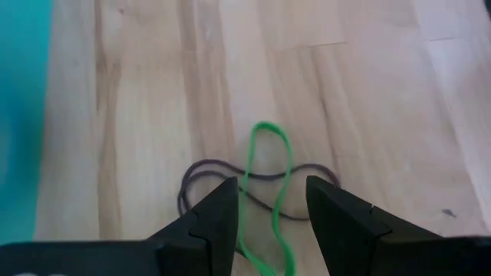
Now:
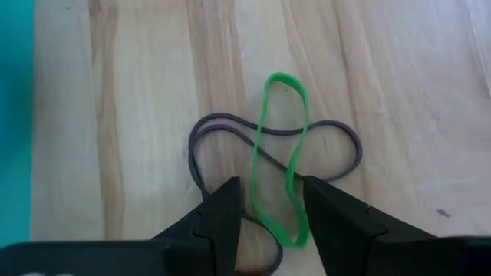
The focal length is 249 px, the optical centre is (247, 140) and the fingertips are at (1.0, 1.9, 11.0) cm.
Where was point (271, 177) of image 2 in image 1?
[256, 219]
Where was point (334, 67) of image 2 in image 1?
[315, 115]
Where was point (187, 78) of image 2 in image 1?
[181, 126]
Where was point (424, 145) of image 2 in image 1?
[398, 182]
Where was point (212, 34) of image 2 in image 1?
[204, 85]
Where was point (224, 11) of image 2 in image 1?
[216, 65]
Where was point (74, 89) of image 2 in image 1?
[79, 134]
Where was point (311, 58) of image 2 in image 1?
[293, 106]
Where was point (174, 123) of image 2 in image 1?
[168, 166]
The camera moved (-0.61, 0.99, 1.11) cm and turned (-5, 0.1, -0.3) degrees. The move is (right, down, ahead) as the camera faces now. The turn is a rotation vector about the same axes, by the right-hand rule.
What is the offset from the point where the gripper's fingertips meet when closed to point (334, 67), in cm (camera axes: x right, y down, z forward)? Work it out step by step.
Same point in image 1: (315, 115)
Lens distortion: small
With the camera's turn undone = (315, 115) rotated by (5, -0.1, 0.3) degrees = (316, 93)
Parallax in y = 93 - 67 = 26 px
Pixels from centre = 93 - 140 = -47 px
Depth = (focal length * move down - pixels from centre * move ahead) / parallax = (249 * 0.99 - (-47) * 1.11) / 26 = (246.51 - (-52.17)) / 26 = 298.68 / 26 = 11.5 cm
Right of the camera = (x - centre x) * depth / focal length = (334 - 247) * 11.5 / 249 = 4.0 cm
Down from the camera = (y - centre y) * depth / focal length = (67 - 140) * 11.5 / 249 = -3.4 cm
Offset = (right, down, depth) - fingertips = (4.0, -3.4, 11.5) - (1.0, 1.9, 11.0) = (3.0, -5.3, 0.5) cm
Between the fingers? no
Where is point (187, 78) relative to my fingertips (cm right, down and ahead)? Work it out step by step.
Same point in image 1: (181, 126)
Lens distortion: small
With the camera's turn undone = (181, 126) rotated by (5, -0.1, 0.3) degrees = (180, 104)
Parallax in y = 104 - 78 = 26 px
Pixels from centre = 104 - 140 = -36 px
Depth = (focal length * move down - pixels from centre * move ahead) / parallax = (249 * 0.99 - (-36) * 1.11) / 26 = (246.51 - (-39.96)) / 26 = 286.47 / 26 = 11.0 cm
Right of the camera = (x - centre x) * depth / focal length = (187 - 247) * 11.0 / 249 = -2.7 cm
Down from the camera = (y - centre y) * depth / focal length = (78 - 140) * 11.0 / 249 = -2.7 cm
Offset = (right, down, depth) - fingertips = (-2.7, -2.7, 11.0) - (1.0, 1.9, 11.0) = (-3.7, -4.6, 0.0) cm
Between the fingers? no
